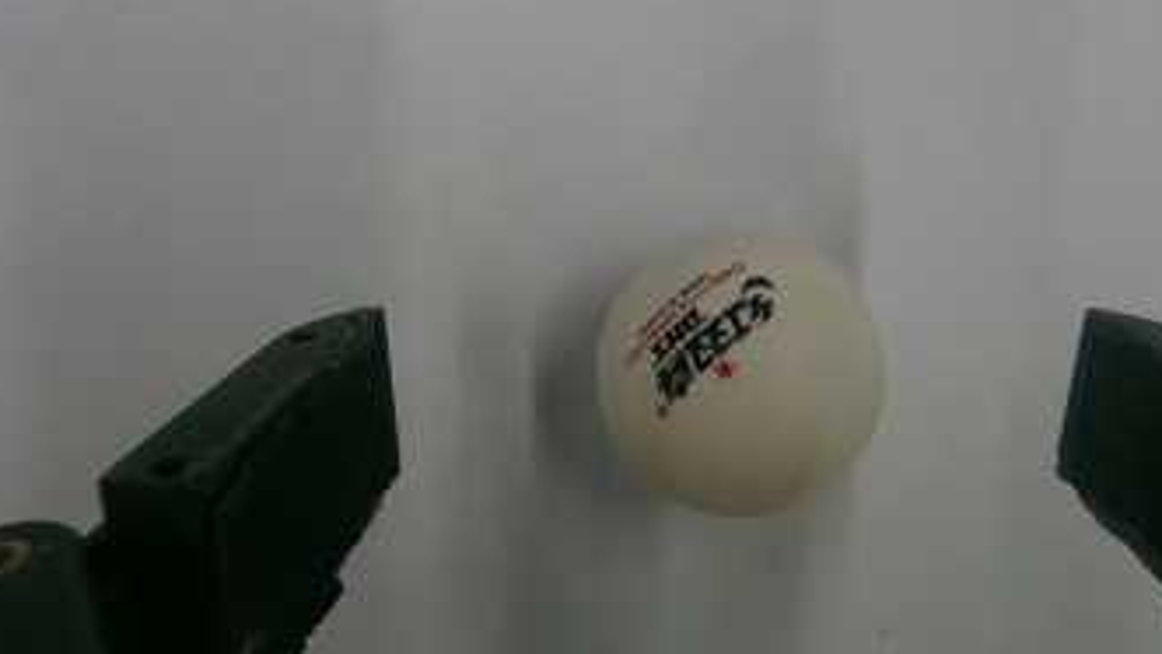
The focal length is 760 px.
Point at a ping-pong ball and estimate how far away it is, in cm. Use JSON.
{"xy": [740, 354], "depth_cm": 9.2}
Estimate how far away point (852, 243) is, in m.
0.133
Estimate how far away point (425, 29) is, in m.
0.120
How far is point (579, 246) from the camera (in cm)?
12.7
